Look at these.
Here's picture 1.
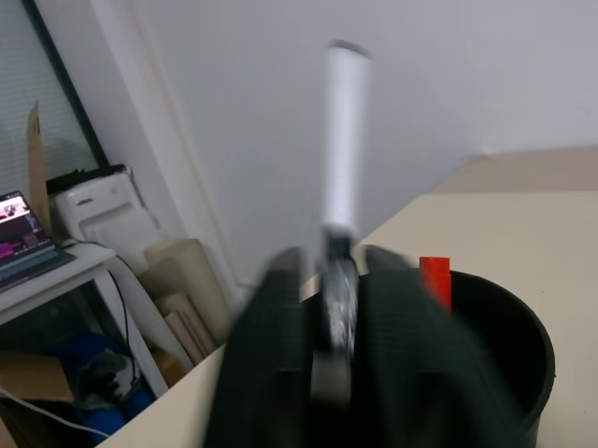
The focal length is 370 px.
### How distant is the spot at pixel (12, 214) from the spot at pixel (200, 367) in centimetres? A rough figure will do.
111 centimetres

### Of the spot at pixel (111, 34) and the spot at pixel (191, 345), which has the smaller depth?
The spot at pixel (111, 34)

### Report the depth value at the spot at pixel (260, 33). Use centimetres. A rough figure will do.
85 centimetres

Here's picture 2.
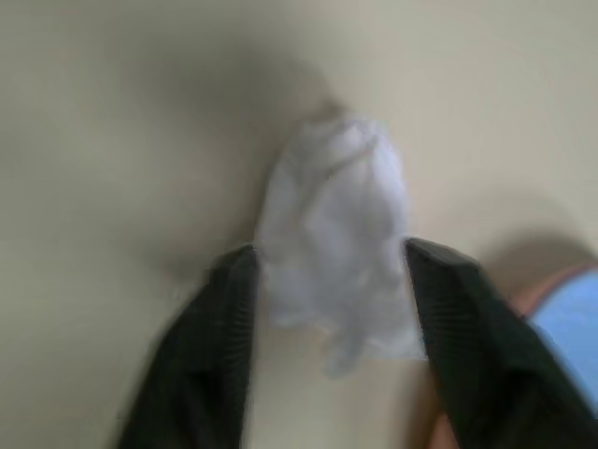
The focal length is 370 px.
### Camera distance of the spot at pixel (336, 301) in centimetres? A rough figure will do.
10 centimetres

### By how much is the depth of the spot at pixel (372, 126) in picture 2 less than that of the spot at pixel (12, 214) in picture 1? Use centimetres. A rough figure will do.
99 centimetres

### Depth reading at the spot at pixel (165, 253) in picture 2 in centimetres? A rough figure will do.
10 centimetres

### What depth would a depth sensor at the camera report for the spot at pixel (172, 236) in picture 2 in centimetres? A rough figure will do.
10 centimetres

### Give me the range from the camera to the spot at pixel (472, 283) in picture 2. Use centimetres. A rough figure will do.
7 centimetres

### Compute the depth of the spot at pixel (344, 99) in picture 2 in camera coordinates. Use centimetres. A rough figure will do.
13 centimetres

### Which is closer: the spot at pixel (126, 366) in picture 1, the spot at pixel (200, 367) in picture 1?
The spot at pixel (200, 367) in picture 1

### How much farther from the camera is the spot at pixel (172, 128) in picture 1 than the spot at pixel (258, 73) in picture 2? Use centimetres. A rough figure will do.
114 centimetres

